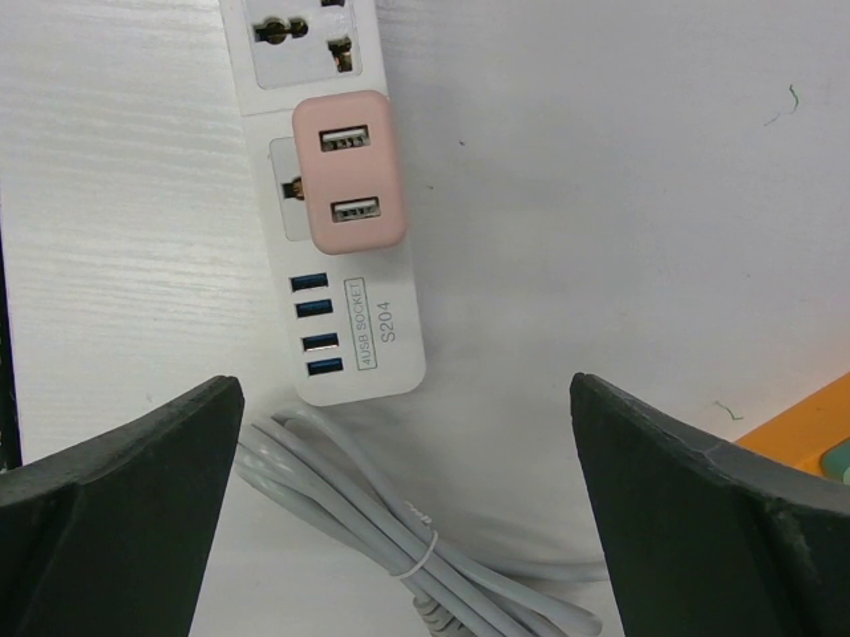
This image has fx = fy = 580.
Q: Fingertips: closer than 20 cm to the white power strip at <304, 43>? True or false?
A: True.
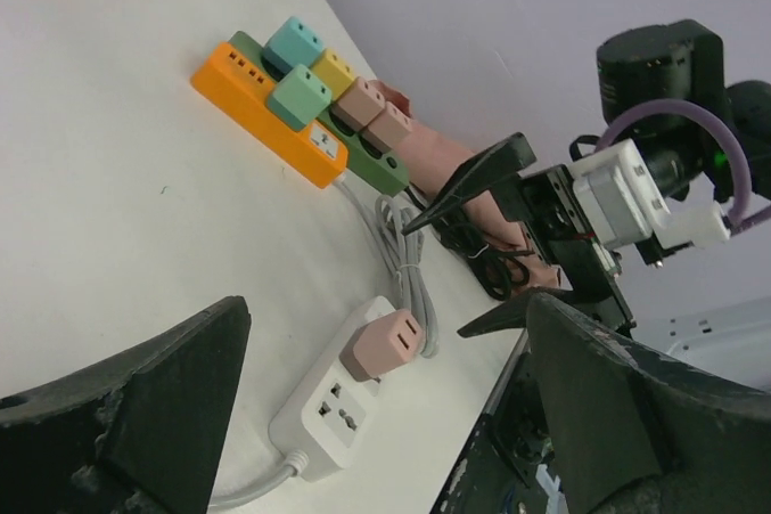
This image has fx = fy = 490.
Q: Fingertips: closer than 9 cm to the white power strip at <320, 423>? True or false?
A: False.
